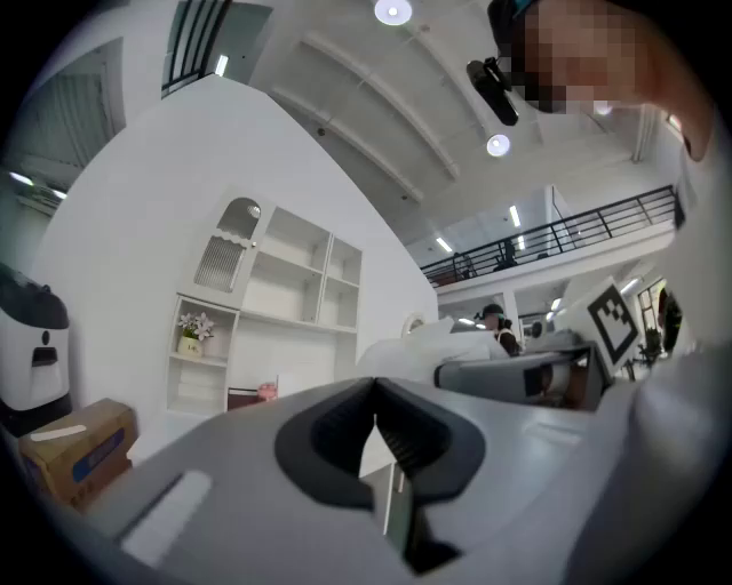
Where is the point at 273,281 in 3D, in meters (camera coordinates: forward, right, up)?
(1.046, -0.623, 0.067)

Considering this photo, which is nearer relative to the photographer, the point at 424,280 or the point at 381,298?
the point at 381,298

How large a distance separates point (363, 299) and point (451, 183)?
510.5cm

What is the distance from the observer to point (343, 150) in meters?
3.762

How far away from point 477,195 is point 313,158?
16.932ft

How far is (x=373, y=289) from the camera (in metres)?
1.673

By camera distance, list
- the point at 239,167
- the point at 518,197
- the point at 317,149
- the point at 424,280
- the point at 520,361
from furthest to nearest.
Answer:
the point at 518,197, the point at 424,280, the point at 317,149, the point at 239,167, the point at 520,361

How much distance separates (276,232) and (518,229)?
749.9 centimetres

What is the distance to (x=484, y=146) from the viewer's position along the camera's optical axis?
3.167 m

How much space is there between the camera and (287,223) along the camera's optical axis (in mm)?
1035

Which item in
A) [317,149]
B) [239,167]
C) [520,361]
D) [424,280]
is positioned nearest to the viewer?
[520,361]

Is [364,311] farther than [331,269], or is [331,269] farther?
[364,311]

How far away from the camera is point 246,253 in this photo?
738mm

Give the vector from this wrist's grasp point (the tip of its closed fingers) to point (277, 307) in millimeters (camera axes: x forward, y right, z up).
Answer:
(916, -595, -50)

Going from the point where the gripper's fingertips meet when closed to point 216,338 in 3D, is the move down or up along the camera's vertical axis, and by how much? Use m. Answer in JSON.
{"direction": "down", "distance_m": 0.197}

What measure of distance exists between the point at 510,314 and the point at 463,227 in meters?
3.650

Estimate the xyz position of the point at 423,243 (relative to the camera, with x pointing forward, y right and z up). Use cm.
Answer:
(612.3, 203.3, 178.8)

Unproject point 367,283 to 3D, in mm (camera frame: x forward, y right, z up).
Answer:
(1632, -12, 76)

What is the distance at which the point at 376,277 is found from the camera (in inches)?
68.74

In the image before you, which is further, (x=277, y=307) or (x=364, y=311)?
(x=364, y=311)

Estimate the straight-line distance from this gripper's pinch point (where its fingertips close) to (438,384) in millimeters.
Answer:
48

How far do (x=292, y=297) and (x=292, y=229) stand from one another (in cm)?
47.3

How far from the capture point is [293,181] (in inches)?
50.51

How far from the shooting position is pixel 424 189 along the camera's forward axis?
15.577 feet

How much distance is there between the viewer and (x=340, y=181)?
1.706 meters

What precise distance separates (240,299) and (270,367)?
47.3 centimetres

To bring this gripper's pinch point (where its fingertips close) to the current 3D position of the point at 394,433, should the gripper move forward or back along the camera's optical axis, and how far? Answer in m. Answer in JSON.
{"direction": "back", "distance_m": 0.021}
